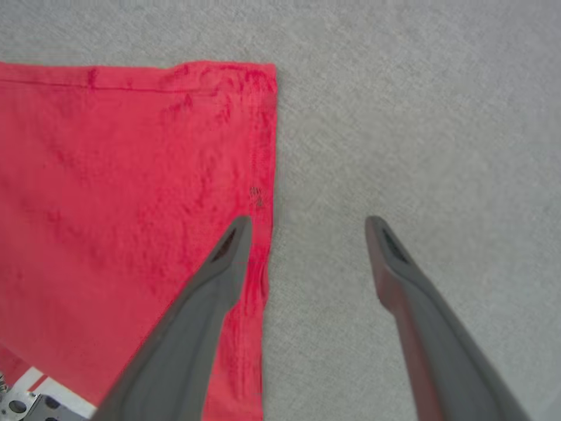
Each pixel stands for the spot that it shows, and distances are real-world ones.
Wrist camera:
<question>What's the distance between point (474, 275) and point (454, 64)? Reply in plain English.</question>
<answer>It's about 15.7 centimetres.</answer>
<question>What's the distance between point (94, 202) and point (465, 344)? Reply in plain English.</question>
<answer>It's about 20.7 centimetres.</answer>
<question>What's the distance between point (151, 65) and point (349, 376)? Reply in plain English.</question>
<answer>It's about 25.9 centimetres.</answer>
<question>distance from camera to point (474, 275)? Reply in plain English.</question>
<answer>It's about 20.8 centimetres away.</answer>
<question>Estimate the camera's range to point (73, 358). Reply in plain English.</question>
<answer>20.2 centimetres, roughly.</answer>
